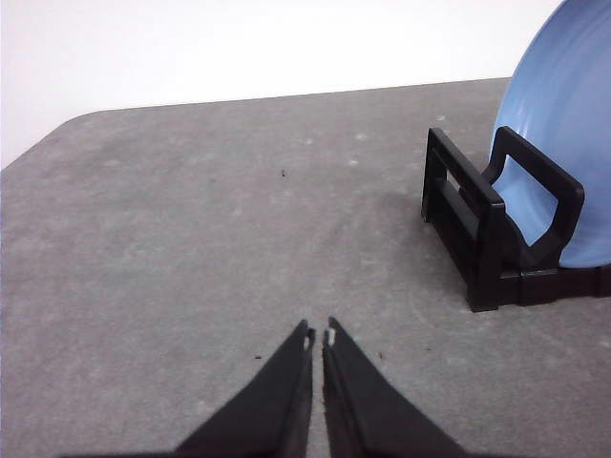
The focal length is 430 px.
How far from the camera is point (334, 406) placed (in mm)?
94

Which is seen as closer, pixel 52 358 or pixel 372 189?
pixel 52 358

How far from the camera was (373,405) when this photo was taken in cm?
8.1

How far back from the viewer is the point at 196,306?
0.30 metres

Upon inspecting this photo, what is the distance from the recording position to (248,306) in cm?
29.8

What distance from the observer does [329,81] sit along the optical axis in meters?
0.69

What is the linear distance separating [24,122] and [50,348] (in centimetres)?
57.6

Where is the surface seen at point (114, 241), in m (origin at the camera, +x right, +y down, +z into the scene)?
(-0.177, 0.012, 0.378)

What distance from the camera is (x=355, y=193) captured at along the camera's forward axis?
1.375 feet

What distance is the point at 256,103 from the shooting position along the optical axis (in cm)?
67.9

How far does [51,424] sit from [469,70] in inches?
27.14

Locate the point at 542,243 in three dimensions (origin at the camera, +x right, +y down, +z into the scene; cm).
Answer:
(14.2, 1.0, 27.5)

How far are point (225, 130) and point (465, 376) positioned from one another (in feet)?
1.51

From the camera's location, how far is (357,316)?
28.2cm

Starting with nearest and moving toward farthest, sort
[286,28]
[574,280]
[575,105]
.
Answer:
1. [574,280]
2. [575,105]
3. [286,28]

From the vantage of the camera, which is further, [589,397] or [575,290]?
[575,290]

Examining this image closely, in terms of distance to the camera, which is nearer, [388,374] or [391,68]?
[388,374]

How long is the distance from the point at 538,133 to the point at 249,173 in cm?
28.0

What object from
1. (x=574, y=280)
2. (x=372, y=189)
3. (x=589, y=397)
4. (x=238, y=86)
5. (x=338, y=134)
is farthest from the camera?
(x=238, y=86)

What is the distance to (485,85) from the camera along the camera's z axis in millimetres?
659

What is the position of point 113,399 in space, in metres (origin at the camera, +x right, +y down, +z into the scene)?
(-0.115, 0.096, 0.245)

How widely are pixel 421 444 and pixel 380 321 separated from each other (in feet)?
0.69

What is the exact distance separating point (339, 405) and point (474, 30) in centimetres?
69.8
